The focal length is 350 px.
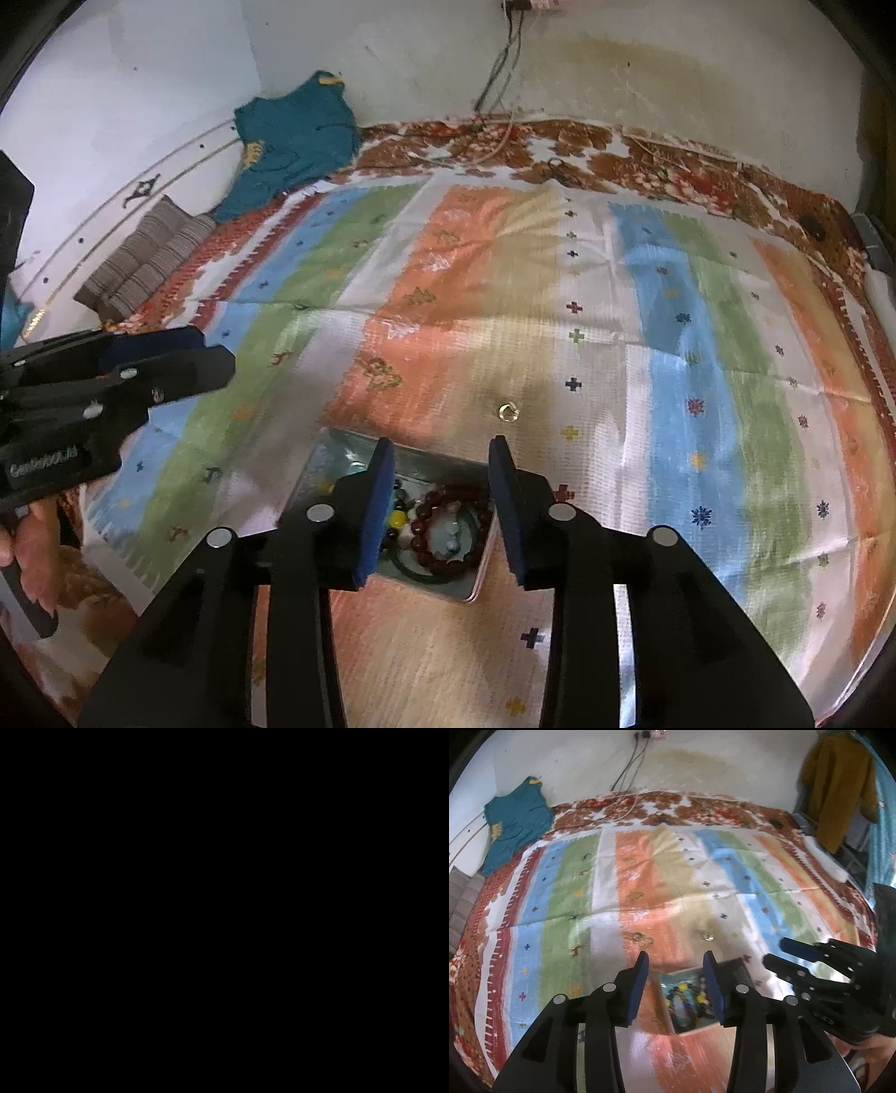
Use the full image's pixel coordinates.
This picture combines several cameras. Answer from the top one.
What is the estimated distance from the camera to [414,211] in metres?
0.555

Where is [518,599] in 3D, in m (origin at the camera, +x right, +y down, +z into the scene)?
(0.050, 0.164, 0.198)

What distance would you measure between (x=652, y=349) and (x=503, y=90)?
85.6 centimetres

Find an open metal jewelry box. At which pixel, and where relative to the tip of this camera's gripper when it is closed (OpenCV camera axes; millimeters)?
(330,452), offset (-91, 31, 122)

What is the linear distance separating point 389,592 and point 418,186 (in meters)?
0.677

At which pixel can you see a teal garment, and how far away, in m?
(292,139), 0.754 m

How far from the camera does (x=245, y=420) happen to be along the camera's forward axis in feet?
1.047

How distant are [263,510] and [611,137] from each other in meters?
1.004

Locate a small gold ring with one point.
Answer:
(509,412)

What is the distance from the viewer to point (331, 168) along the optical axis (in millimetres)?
757

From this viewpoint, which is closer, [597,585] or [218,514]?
[597,585]

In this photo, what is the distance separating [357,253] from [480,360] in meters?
0.279

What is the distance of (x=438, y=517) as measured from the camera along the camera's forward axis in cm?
24.8

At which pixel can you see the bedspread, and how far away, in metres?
[672, 336], 0.328 metres

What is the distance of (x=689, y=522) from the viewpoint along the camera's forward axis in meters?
0.216

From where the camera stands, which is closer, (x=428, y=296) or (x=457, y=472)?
(x=457, y=472)

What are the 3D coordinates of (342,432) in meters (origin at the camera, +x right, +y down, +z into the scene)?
(-0.076, 0.048, 0.240)

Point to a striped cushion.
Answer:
(145, 251)

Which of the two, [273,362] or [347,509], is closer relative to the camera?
[347,509]

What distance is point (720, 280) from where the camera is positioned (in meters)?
0.395

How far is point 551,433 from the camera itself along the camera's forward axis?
28.7 cm

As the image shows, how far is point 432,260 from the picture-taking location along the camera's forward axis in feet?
1.513
